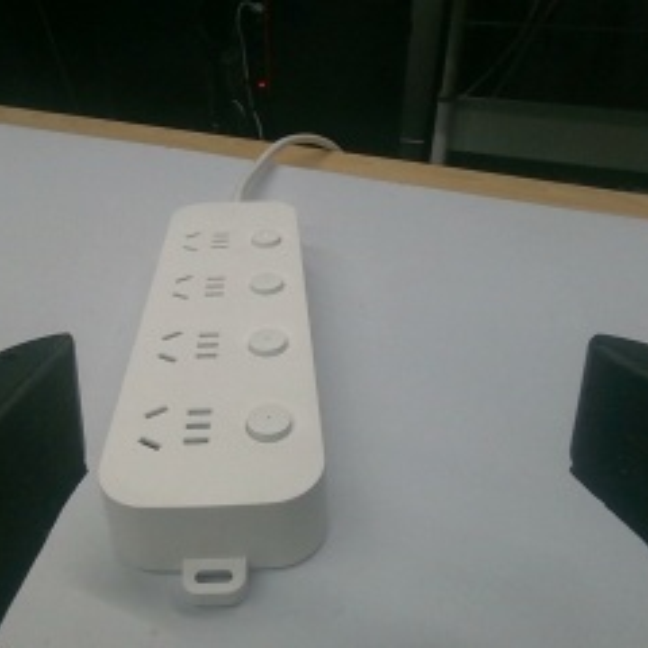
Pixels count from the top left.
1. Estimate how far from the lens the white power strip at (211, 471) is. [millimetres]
171
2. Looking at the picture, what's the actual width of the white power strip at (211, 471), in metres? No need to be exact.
0.07
